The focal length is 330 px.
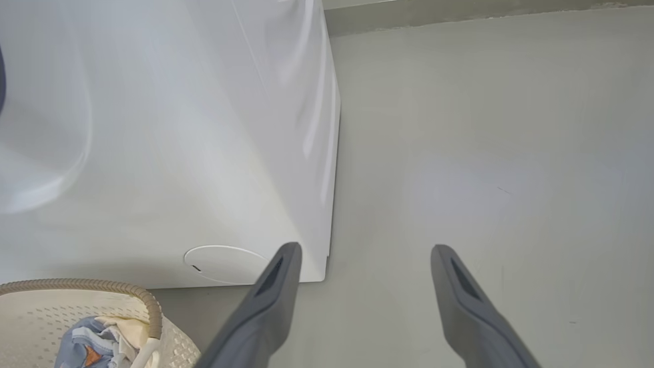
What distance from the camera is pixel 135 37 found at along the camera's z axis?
186mm

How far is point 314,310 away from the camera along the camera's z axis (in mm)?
417

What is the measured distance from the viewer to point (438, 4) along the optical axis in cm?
79.0

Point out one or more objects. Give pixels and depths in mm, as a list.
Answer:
- basket (28, 333): 415 mm

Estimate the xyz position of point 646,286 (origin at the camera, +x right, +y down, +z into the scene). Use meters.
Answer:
(0.370, 0.118, 0.330)

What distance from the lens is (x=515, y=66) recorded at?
25.63 inches

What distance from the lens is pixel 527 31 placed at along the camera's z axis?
726 millimetres

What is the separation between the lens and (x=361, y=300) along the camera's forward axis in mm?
411

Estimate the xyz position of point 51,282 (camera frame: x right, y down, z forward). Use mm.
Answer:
(-302, 107, 364)

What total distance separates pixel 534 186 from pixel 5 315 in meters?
0.71

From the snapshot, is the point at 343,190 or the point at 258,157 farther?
the point at 343,190

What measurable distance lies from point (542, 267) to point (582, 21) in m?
0.67

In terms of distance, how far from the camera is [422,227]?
0.46 meters

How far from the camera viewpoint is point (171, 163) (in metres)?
0.26

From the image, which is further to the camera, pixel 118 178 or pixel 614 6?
pixel 614 6

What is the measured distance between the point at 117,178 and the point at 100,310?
21.7 cm

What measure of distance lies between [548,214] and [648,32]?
57.3cm

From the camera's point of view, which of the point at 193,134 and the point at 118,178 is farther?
the point at 118,178
